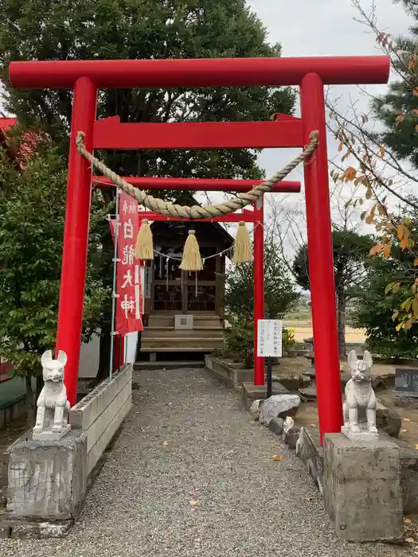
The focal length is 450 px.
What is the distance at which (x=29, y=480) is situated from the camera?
339 centimetres

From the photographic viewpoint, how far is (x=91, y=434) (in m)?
4.56

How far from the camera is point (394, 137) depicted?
747 cm

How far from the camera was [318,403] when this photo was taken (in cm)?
420

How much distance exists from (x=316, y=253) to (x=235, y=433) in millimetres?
3254

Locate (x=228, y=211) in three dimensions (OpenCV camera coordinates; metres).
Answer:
(0.16, -0.56, 3.76)

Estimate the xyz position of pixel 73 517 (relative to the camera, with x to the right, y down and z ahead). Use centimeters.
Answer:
(-105, 185, 347)

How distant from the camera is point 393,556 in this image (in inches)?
121

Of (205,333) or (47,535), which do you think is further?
(205,333)

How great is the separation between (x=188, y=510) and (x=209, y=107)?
7.45 m

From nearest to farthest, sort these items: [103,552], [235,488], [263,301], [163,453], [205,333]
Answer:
1. [103,552]
2. [235,488]
3. [163,453]
4. [263,301]
5. [205,333]

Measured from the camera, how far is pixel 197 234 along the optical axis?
13.7 metres

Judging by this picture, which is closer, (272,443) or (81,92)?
(81,92)

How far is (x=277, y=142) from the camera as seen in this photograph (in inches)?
172

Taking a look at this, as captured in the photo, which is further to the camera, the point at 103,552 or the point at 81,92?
the point at 81,92

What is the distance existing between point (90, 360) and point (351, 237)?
7455 mm

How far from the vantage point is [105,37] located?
7.85 meters

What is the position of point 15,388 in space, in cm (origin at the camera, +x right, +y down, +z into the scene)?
(-325, 185, 754)

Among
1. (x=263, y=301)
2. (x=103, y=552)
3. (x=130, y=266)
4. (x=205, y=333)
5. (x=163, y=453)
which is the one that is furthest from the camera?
(x=205, y=333)

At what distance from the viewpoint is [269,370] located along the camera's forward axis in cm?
734

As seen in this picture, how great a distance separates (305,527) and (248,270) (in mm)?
7820

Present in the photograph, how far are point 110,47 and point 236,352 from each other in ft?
23.5

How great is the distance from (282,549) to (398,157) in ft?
22.9
